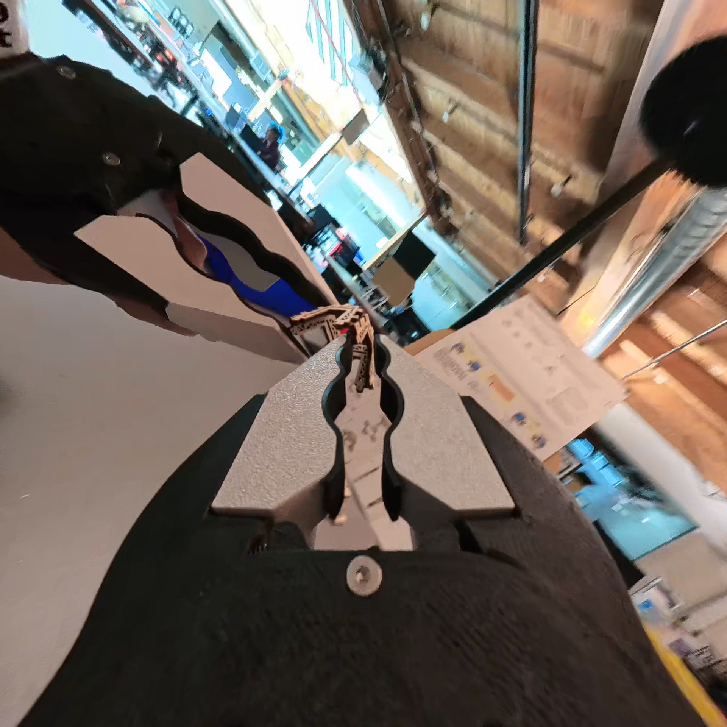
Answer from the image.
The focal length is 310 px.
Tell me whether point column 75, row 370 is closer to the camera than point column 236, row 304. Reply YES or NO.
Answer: NO
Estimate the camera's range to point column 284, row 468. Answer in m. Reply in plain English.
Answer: It's roughly 0.072 m from the lens.
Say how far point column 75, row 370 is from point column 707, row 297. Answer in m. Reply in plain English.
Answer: Around 4.999 m.
